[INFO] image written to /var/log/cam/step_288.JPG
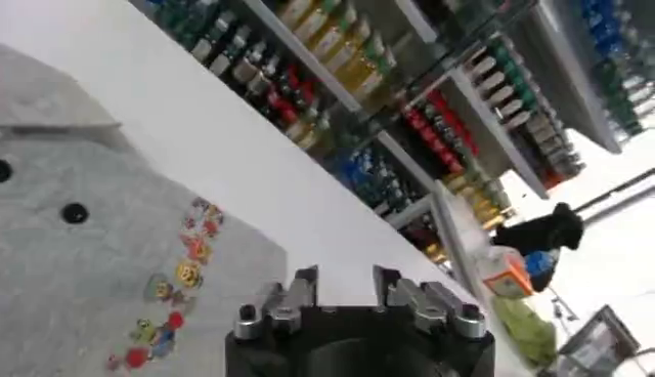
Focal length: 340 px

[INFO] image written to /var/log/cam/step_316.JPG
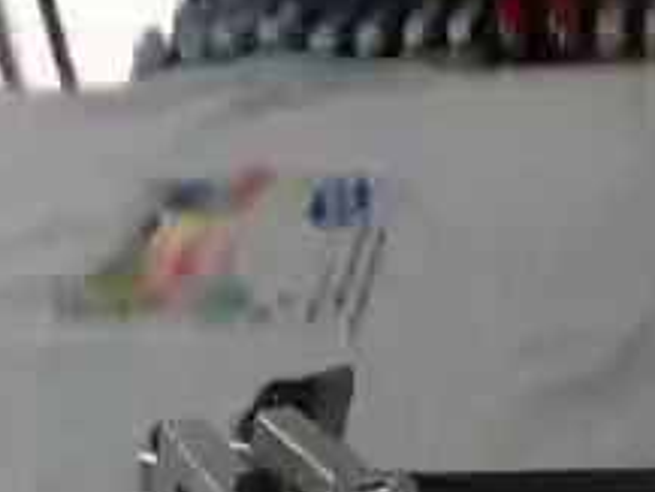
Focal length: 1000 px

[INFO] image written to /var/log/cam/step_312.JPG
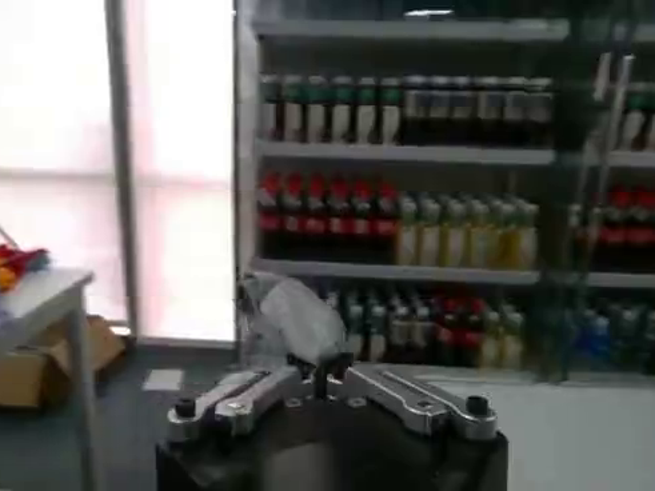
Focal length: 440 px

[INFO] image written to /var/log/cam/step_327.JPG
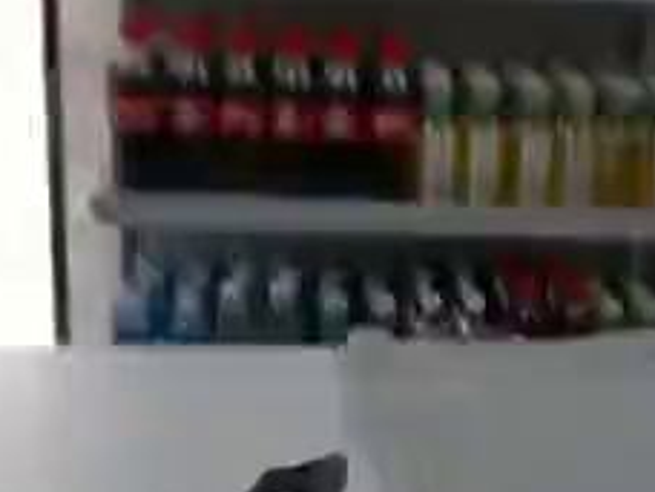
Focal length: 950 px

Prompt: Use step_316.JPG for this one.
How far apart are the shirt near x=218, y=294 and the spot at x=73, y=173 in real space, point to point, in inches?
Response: 7.7 inches.

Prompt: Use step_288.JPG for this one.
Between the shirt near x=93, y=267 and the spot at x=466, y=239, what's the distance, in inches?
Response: 43.6 inches.

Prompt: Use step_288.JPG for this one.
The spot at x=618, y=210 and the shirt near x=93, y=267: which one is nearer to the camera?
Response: The shirt near x=93, y=267.

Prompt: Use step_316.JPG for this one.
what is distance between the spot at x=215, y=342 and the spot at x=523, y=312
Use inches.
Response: 5.1 inches.

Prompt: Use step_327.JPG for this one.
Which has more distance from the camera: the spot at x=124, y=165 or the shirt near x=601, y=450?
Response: The spot at x=124, y=165.

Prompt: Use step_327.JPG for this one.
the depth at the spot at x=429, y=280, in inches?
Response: 60.2 inches.

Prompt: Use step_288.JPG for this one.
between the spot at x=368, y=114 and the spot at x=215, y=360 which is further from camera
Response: The spot at x=368, y=114.

